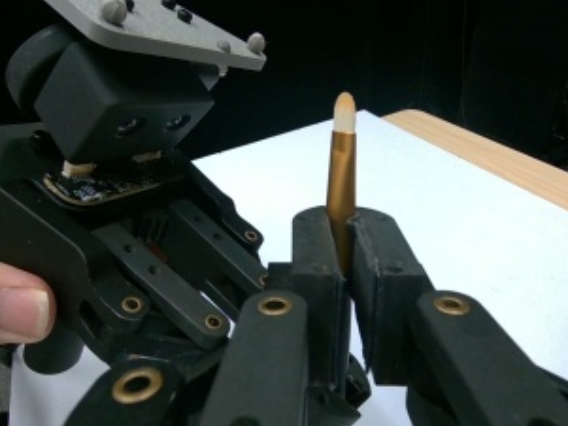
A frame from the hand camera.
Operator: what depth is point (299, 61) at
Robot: 1.388m
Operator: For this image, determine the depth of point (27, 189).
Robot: 0.127m
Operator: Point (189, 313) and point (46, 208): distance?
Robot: 0.053m
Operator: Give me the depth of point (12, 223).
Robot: 0.124m
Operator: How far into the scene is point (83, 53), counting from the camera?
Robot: 0.120m
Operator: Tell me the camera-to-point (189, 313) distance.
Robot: 0.118m
